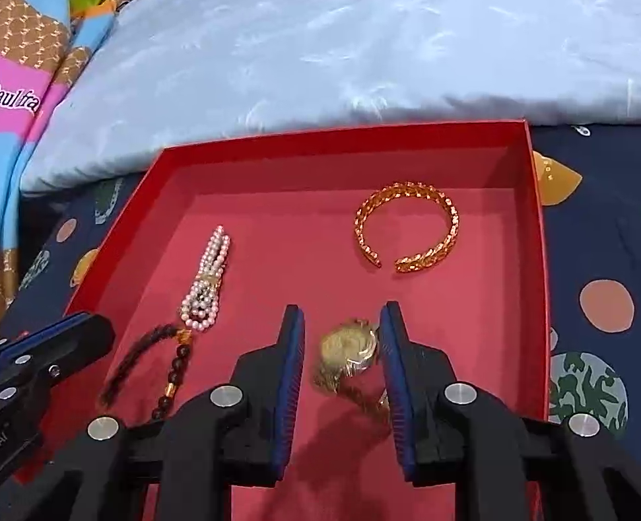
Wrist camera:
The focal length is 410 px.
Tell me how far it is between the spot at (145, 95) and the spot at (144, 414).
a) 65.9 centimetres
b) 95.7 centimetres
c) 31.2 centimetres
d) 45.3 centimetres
c

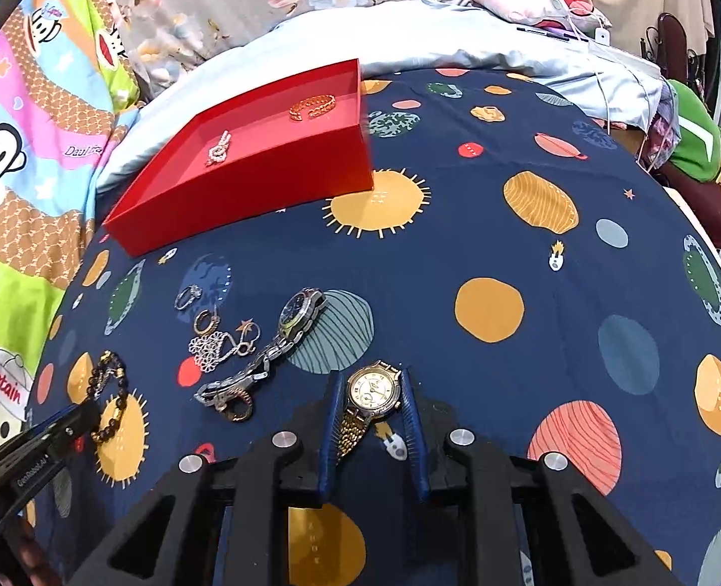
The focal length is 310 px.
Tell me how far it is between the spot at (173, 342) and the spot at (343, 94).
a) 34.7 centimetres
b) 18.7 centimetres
a

